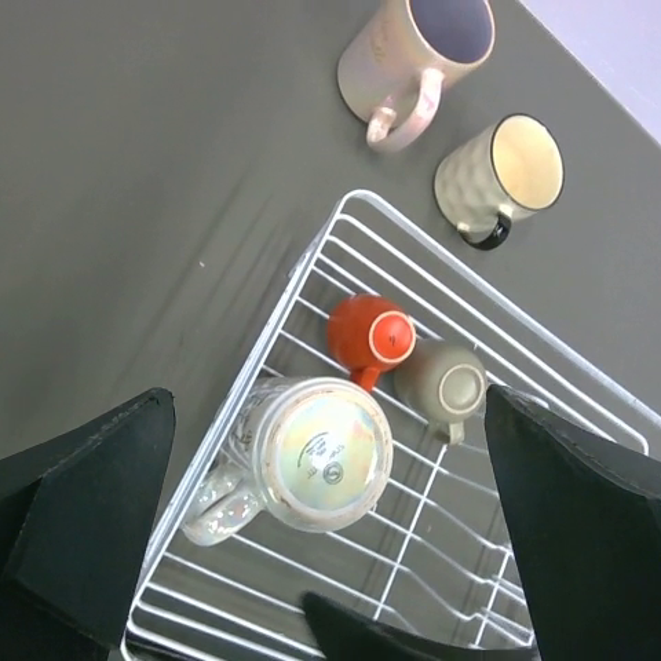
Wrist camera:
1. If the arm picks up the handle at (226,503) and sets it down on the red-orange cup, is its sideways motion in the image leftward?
no
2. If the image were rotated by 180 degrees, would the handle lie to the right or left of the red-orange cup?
right
